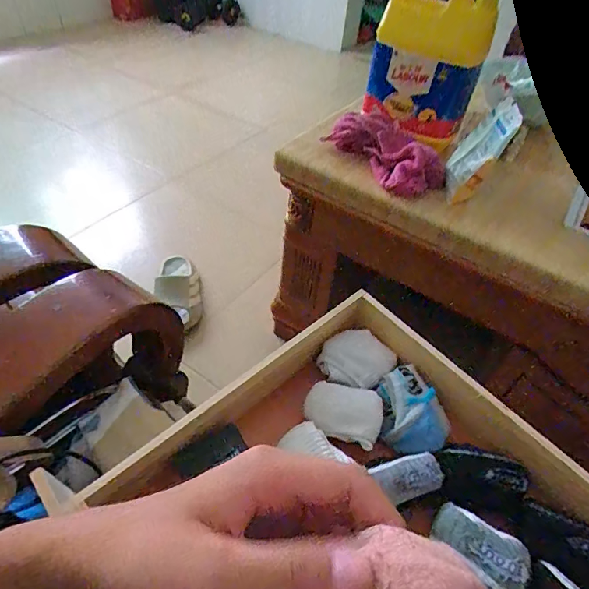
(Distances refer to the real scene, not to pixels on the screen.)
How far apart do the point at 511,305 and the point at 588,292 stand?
119mm

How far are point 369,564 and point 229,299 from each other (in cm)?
139.9

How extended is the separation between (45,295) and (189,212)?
124.9 cm

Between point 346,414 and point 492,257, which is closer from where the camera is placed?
point 346,414

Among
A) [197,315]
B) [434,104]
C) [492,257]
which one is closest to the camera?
[492,257]

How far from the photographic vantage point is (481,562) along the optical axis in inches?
15.42

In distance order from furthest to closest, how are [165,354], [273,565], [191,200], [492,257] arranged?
1. [191,200]
2. [492,257]
3. [165,354]
4. [273,565]

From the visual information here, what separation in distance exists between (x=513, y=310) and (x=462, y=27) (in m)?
0.510

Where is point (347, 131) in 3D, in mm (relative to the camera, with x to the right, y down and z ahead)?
(105, -327, 875)

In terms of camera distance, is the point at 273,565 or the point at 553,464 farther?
the point at 553,464

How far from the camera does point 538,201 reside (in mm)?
852

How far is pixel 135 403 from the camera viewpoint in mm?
562

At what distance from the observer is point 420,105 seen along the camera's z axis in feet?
2.758

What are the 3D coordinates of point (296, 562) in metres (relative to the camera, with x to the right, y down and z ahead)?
(0.001, 0.113, 0.185)

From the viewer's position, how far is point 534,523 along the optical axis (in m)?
0.430

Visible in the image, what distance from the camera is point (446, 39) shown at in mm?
781

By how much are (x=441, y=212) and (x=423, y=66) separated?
0.275 metres

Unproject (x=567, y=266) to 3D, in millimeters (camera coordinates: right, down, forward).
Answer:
(446, -46, 714)

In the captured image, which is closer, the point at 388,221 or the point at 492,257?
the point at 492,257

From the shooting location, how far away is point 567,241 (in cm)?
75.7

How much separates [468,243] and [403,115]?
11.34 inches

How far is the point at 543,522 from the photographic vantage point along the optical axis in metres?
0.427

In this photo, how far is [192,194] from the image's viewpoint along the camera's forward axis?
184.6cm
